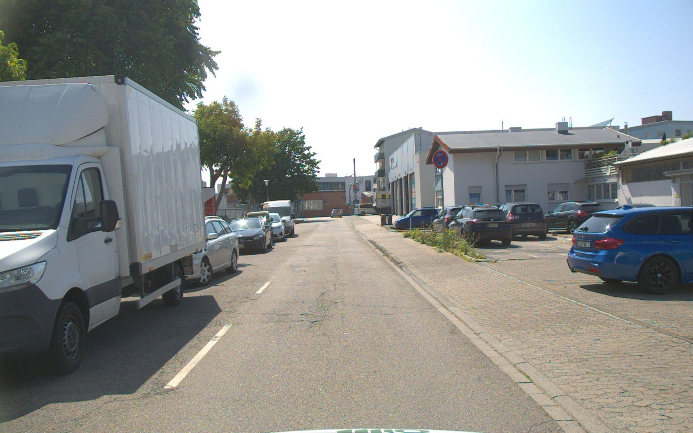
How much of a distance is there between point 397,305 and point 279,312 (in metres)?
1.97

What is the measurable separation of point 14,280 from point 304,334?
11.1 feet

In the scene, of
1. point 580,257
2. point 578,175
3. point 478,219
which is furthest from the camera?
point 578,175

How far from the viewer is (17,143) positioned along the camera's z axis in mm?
6673

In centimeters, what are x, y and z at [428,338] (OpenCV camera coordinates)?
(93, 147, 717)

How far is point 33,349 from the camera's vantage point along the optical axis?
5.24m

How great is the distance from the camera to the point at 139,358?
661 cm

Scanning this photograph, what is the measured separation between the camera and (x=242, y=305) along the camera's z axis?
1007cm

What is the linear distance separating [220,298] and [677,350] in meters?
7.56

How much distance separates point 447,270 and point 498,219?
8203mm

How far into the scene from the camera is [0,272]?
517 centimetres

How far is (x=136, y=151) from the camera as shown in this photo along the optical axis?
772 centimetres

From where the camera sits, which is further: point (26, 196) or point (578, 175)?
point (578, 175)

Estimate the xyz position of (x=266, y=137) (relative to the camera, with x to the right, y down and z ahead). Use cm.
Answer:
(-663, -556, 4491)

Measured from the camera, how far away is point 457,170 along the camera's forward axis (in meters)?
42.5

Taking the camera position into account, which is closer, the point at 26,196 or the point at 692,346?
the point at 692,346

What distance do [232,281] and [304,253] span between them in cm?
815

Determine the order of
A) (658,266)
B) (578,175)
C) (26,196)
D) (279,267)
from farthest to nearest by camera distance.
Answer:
(578,175)
(279,267)
(658,266)
(26,196)

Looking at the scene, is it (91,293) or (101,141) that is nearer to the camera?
(91,293)

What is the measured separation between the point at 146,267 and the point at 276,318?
2.02 m

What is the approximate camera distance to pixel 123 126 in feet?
24.5

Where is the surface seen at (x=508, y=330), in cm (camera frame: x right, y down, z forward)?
(198, 142, 739)

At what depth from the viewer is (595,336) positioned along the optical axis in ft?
22.5
